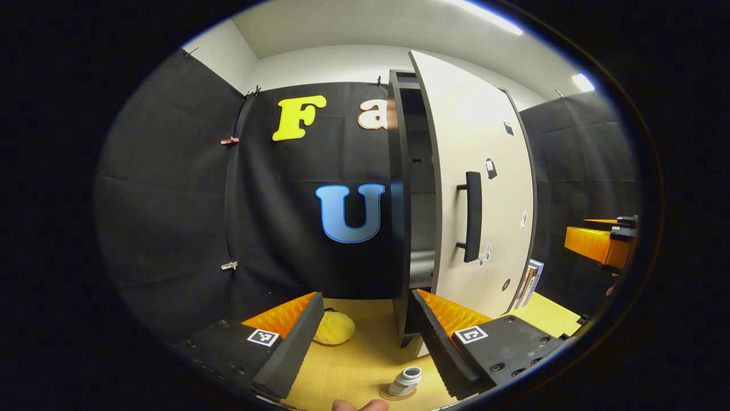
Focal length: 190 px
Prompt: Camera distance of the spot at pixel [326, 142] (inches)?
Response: about 33.1in

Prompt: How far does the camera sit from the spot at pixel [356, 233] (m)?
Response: about 0.842m

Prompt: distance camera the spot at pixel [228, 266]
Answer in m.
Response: about 0.683m

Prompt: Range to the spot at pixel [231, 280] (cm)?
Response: about 68.7cm

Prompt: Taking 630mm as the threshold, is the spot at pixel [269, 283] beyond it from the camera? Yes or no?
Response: yes

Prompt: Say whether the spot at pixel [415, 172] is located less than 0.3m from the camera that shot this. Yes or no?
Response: no

